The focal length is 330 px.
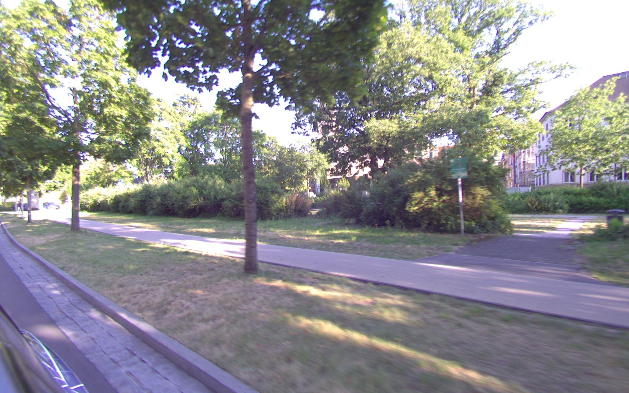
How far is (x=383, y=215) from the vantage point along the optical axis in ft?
35.9

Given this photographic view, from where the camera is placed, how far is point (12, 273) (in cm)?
717

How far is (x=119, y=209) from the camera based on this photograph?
26.3m

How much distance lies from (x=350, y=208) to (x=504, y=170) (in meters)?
4.74

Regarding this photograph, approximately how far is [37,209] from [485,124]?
64.2m

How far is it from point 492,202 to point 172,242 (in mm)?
9806

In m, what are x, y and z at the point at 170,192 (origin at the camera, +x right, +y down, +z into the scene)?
(-8.58, -0.17, 20.21)

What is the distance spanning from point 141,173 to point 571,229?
66084 mm

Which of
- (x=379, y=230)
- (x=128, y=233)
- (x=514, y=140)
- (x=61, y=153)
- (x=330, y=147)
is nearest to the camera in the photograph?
(x=379, y=230)

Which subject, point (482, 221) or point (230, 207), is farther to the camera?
point (230, 207)

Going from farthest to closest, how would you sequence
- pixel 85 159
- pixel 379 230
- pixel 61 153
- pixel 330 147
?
pixel 330 147
pixel 85 159
pixel 61 153
pixel 379 230

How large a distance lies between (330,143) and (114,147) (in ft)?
98.9

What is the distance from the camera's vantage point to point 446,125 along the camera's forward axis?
27606 millimetres

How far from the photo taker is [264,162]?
7826 cm

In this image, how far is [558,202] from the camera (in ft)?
70.4

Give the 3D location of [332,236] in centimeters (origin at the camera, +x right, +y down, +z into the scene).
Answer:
(69, 121, 991)

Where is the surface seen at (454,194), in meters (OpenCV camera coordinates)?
(3.93, -0.02, 8.86)

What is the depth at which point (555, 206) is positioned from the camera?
21576 mm

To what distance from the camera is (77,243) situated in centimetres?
1090

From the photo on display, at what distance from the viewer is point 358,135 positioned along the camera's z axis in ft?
147

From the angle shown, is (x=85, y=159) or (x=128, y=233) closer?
(x=85, y=159)

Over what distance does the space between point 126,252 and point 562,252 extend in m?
10.2

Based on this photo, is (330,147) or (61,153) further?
(330,147)
